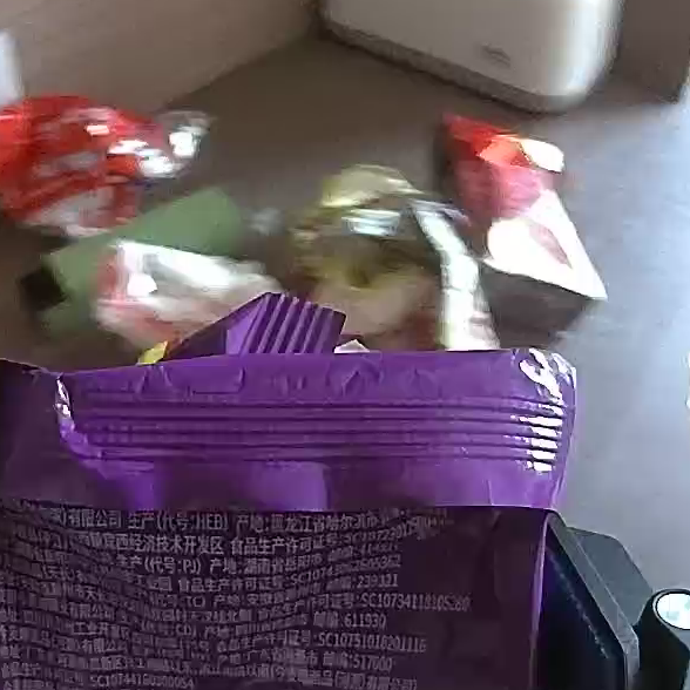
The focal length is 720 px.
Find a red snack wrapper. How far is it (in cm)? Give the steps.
Location: (61, 162)
Edges: (53, 231), (74, 96)
Apparent span = √((74 − 53)² + (231 − 96)²) = 137 px
Actual span ≈ 5.6 cm
Depth = focal length × actual span ÷ apparent span = 720 × 5.6 ÷ 137 = 29.4 cm
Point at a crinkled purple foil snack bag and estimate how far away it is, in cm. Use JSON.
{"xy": [250, 592], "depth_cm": 8.2}
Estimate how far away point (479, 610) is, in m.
0.080
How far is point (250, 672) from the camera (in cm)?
8.2
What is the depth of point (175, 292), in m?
0.225
